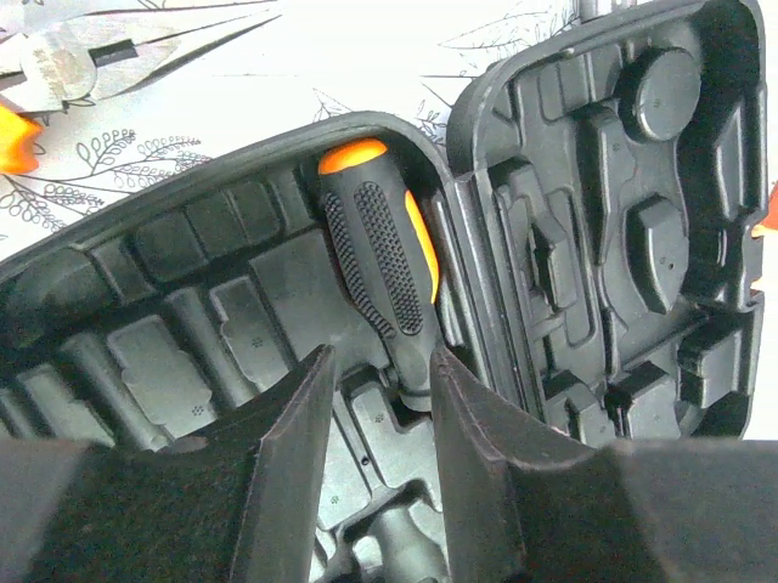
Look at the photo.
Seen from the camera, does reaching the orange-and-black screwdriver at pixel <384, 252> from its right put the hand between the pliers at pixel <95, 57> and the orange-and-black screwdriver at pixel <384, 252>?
No
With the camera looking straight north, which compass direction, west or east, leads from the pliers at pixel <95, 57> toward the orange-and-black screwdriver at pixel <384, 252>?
East
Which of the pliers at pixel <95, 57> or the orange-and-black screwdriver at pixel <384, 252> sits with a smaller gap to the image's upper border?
The pliers
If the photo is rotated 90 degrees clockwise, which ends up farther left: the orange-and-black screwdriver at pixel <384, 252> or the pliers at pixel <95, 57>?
The orange-and-black screwdriver
